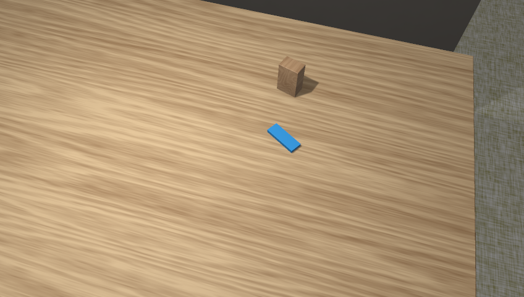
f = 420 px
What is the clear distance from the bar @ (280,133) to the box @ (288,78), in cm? 7.8 cm
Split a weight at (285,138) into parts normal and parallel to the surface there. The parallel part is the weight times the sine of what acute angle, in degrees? 0 deg
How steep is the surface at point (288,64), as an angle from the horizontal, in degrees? 1 deg
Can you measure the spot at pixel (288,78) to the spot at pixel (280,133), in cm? 10.8 cm
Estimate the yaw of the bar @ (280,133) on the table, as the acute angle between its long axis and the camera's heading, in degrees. 45 deg
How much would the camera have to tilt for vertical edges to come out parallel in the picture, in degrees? 55 deg
